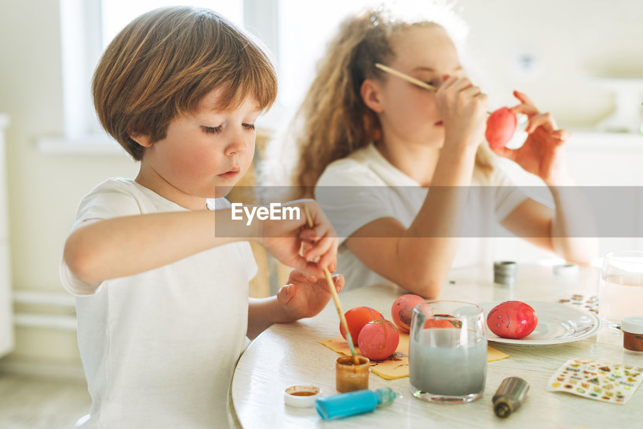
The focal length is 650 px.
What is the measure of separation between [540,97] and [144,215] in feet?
5.71

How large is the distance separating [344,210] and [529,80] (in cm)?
108

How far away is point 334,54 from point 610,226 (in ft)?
3.69

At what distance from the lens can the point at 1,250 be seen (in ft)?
7.54

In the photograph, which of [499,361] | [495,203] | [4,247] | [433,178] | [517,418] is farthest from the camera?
[4,247]

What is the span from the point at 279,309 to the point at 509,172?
1.23 meters

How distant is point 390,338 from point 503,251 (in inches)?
57.9

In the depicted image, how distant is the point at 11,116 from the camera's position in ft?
7.79

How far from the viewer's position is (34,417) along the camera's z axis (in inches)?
82.3

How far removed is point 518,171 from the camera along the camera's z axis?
6.66ft

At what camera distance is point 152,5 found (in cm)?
245

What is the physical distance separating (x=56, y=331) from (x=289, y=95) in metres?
1.24

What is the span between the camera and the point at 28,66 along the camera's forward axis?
92.2 inches

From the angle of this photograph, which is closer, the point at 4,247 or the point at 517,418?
the point at 517,418

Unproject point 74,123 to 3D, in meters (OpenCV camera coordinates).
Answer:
(-0.91, -0.33, 2.39)

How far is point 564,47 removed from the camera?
210cm

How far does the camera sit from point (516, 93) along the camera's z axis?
1415 mm

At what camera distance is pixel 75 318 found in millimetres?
2399

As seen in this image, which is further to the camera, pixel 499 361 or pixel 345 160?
pixel 345 160

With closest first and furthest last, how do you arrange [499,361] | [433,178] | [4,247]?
1. [499,361]
2. [433,178]
3. [4,247]

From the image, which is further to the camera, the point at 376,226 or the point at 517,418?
the point at 376,226

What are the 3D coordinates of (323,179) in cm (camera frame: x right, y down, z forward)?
(1, -8, 145)

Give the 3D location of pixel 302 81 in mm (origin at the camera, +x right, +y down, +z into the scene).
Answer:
(-47, -332, 1630)
